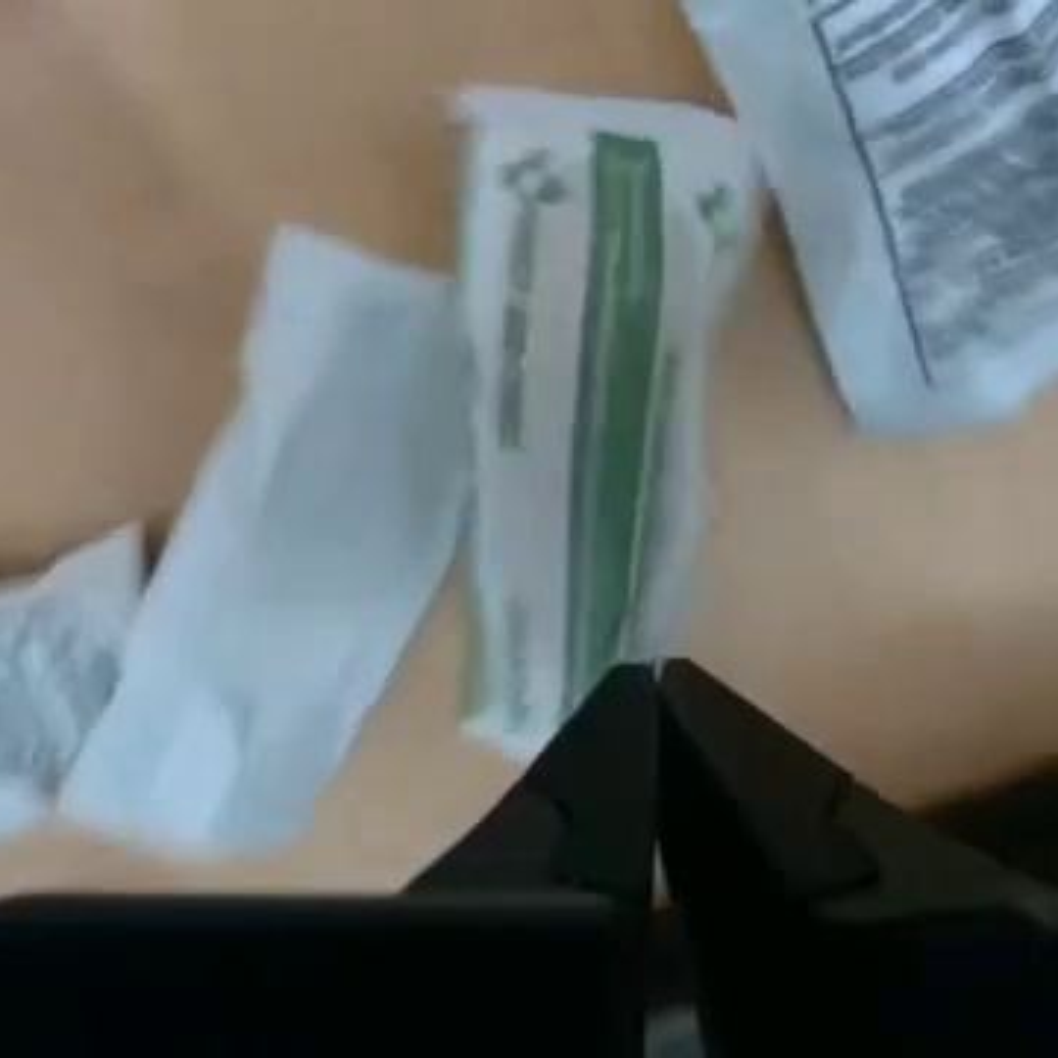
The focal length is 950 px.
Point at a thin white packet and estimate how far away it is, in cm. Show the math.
Pixel: (318, 530)
Edges: (180, 518), (424, 612)
Size in the image = √((424 − 180)² + (612 − 518)²) = 261 px
Real size ≈ 3.4 cm
Distance from the camera = focal length × real size / size in the image = 950 × 3.4 / 261 = 12.4 cm
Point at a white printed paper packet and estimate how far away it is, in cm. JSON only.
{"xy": [1056, 163], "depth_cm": 9.8}
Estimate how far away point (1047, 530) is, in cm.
13.0
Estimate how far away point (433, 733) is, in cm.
14.9
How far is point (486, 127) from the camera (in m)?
0.098
